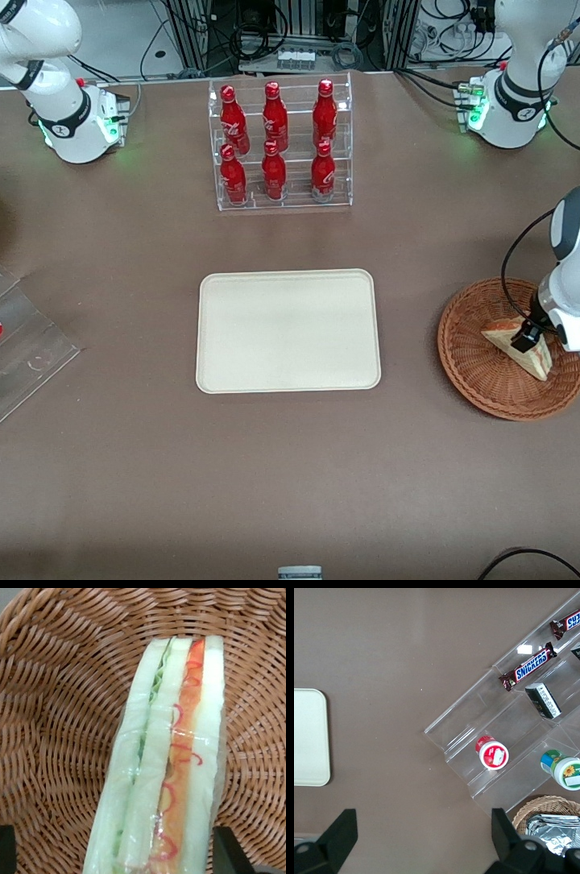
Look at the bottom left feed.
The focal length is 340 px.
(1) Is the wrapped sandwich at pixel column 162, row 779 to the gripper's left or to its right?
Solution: Right
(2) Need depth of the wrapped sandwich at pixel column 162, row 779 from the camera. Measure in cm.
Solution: 14.7 cm
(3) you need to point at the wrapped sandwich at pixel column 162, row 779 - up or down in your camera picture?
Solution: Up
